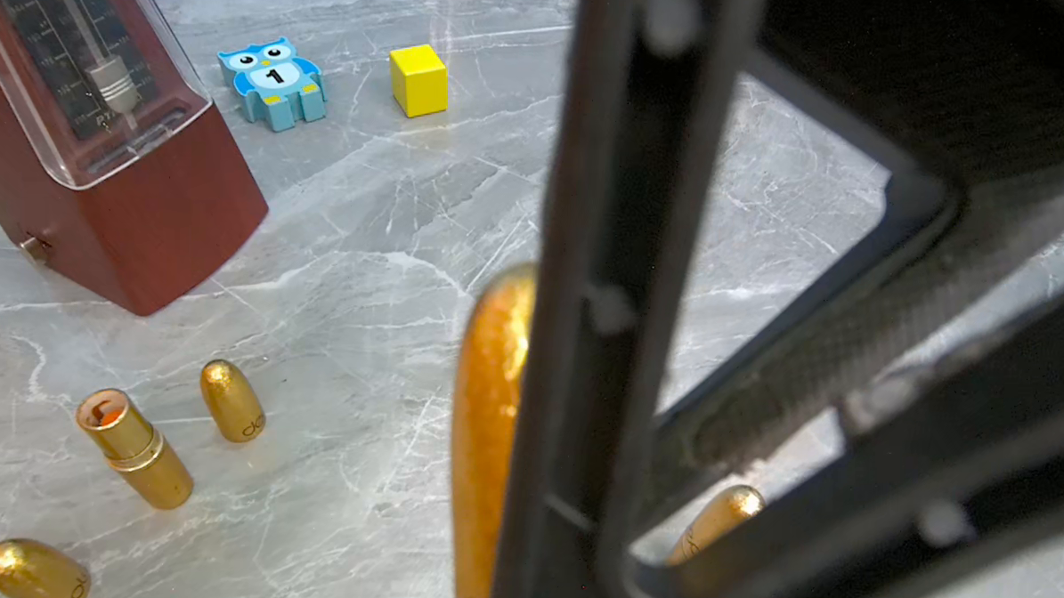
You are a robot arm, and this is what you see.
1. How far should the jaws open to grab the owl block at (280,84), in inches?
About 2.1 inches, judging by the image.
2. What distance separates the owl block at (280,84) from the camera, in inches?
Depth: 15.2 inches.
